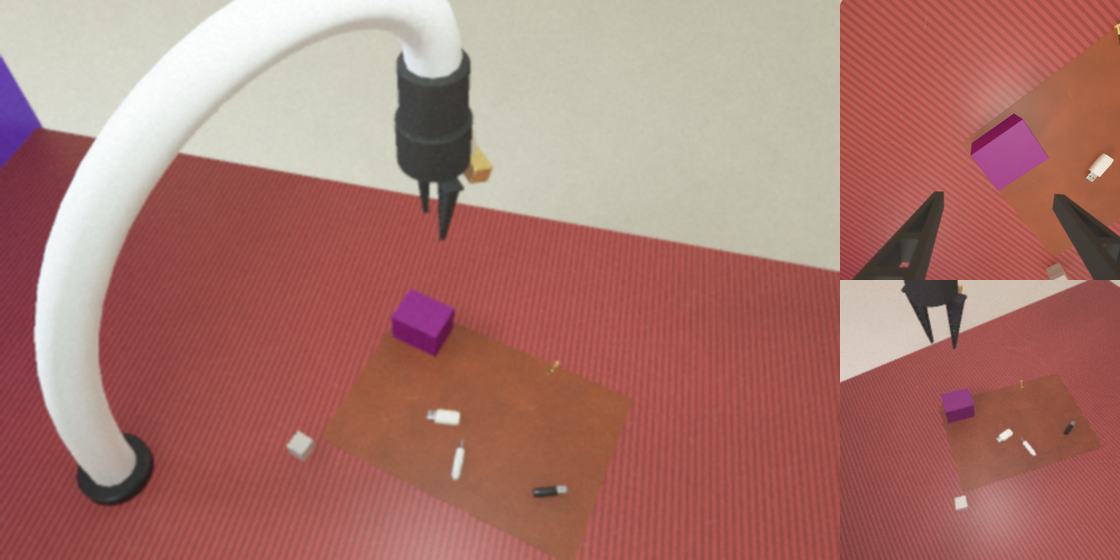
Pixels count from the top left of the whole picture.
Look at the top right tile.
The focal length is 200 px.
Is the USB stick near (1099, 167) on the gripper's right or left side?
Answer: right
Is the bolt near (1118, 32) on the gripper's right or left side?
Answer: right
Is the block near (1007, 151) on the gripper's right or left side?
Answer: right
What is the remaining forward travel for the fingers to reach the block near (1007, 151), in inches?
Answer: about 5.5 in
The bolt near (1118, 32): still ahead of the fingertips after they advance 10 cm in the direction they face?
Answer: yes
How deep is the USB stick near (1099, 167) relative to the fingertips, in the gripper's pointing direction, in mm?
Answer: about 183 mm
